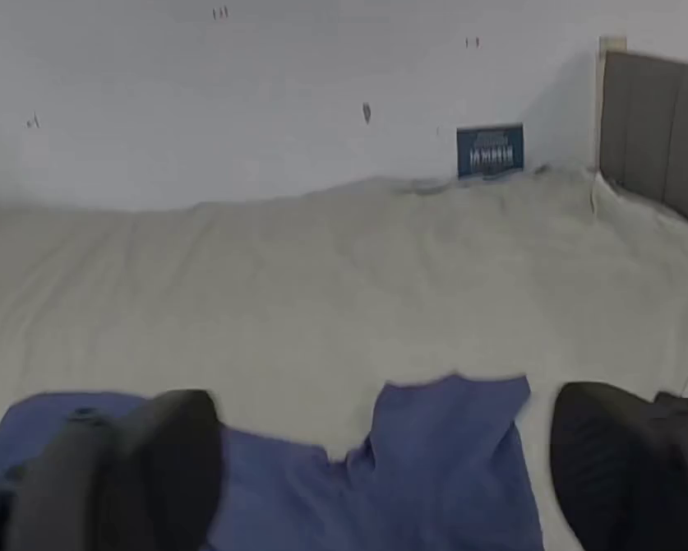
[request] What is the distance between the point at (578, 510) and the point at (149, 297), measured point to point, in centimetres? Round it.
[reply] Roughly 77 cm in a straight line.
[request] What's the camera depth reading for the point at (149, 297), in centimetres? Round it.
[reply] Looks like 76 cm.
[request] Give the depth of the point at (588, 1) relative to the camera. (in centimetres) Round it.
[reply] About 91 cm from the camera.
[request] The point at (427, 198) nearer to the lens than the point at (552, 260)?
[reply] no
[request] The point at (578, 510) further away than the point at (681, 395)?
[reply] no
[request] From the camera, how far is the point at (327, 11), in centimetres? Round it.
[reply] Estimated at 97 cm.
